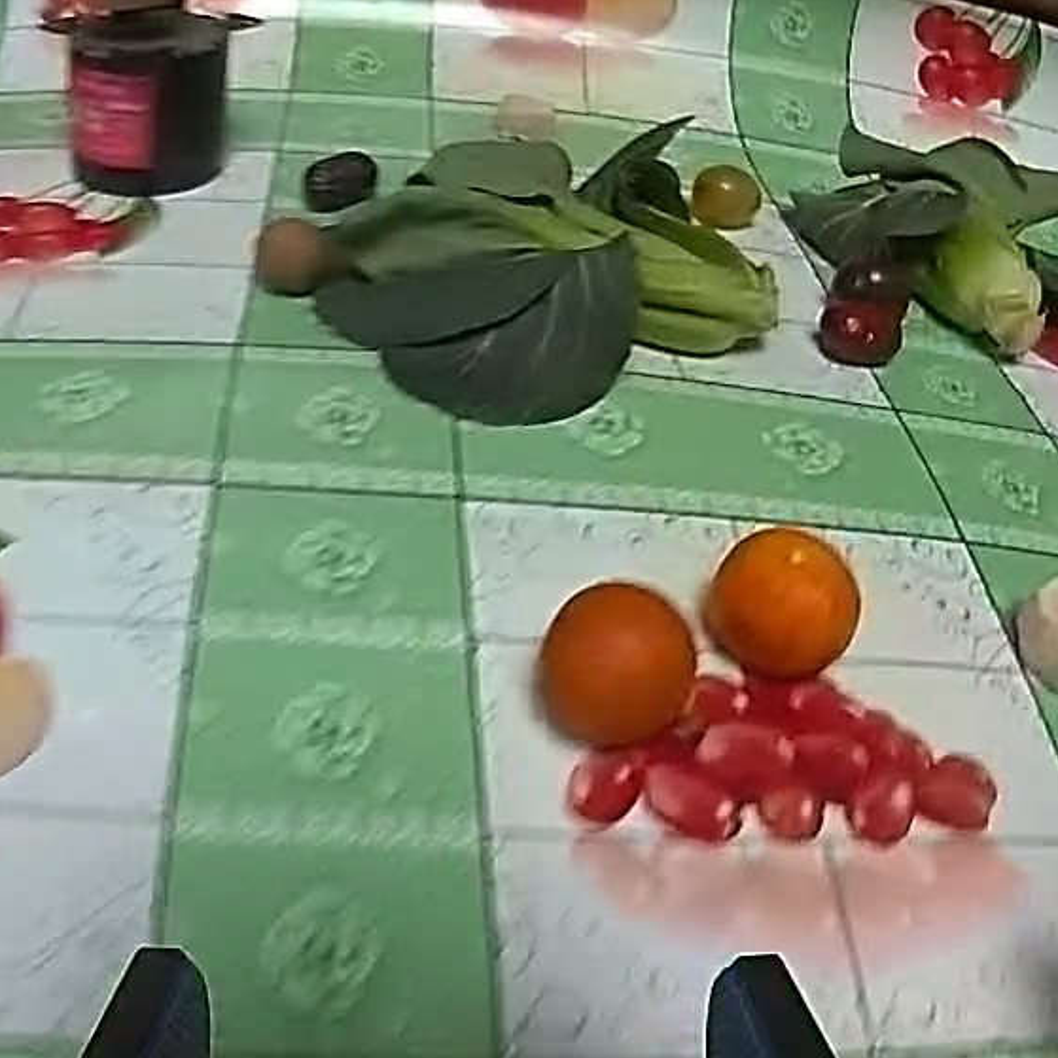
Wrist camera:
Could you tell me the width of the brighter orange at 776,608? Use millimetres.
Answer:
I'd put it at 33 millimetres.
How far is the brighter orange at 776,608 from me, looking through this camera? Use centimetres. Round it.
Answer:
I'd estimate 24 centimetres.
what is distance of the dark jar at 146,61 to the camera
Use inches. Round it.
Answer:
That's 13 inches.
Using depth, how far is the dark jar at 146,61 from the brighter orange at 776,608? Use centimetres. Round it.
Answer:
Approximately 27 centimetres.
